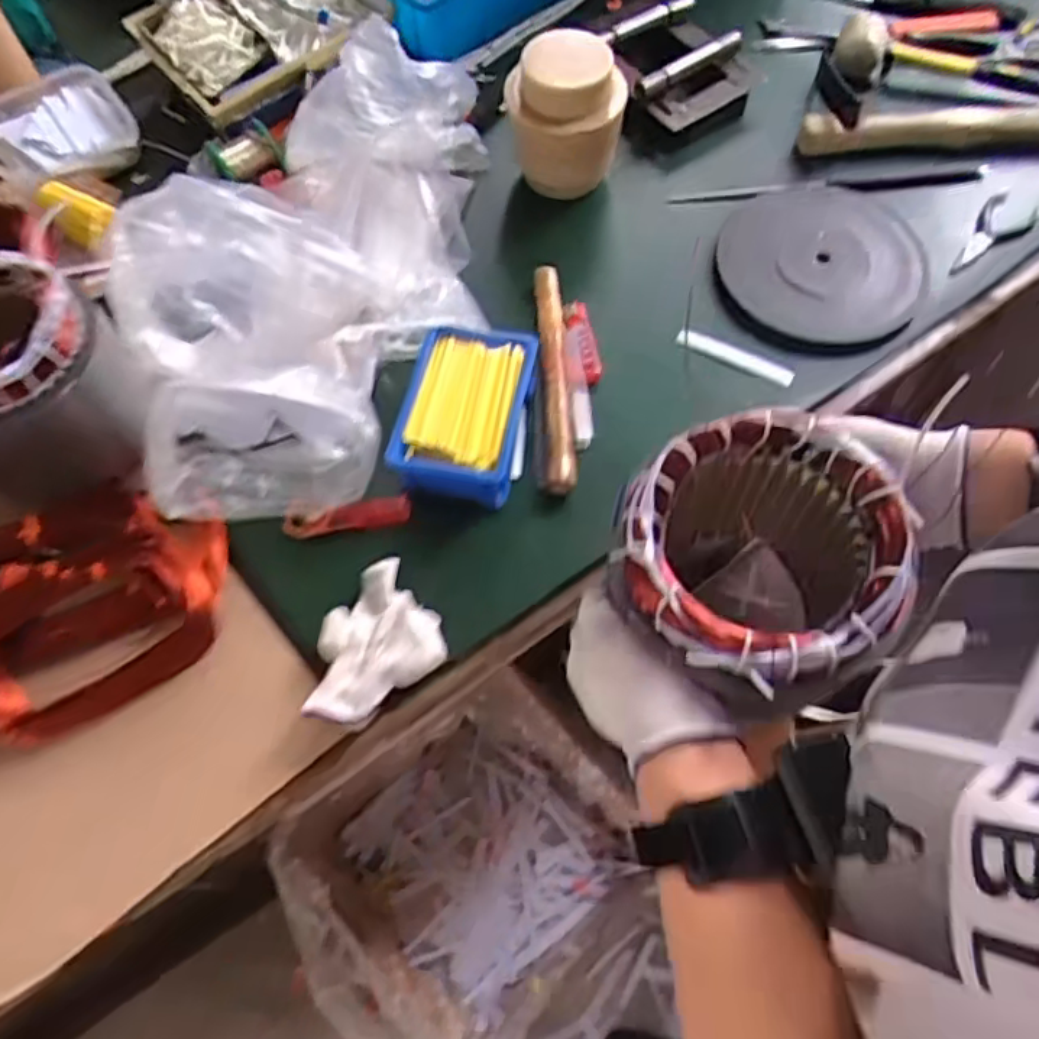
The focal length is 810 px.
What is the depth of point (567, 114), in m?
0.760
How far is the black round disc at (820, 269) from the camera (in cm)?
79.9
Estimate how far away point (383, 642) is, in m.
0.590
